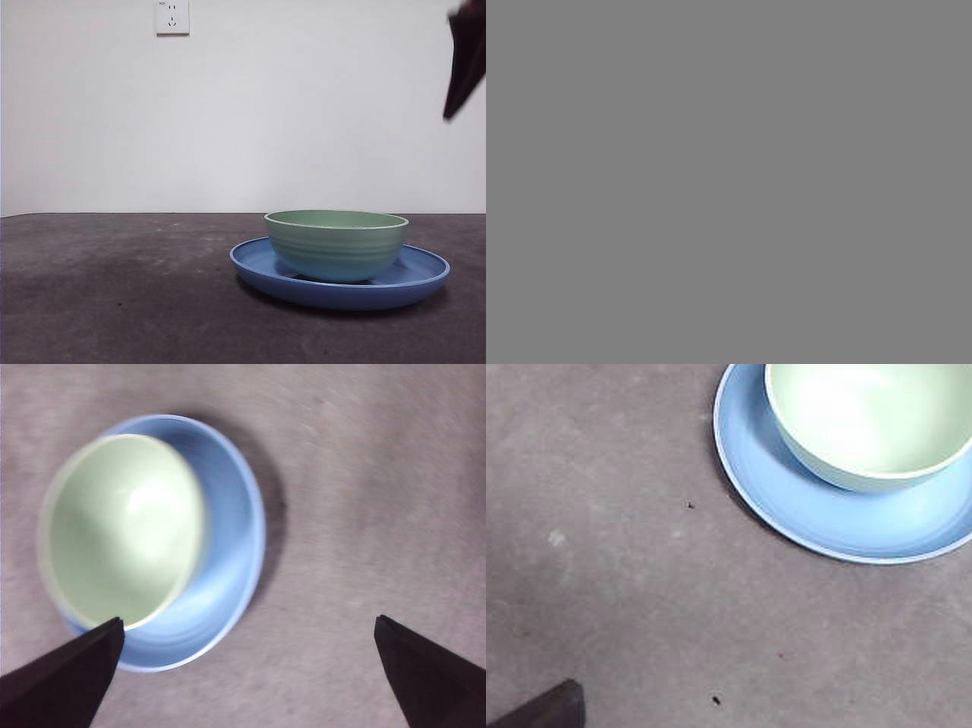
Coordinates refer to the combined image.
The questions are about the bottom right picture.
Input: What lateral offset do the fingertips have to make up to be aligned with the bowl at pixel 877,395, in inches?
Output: Right by 1.5 inches
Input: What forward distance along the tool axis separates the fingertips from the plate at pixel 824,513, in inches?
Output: Approx. 11.6 inches
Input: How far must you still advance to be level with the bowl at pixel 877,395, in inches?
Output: Approx. 14.4 inches
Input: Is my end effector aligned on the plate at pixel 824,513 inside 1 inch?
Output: No
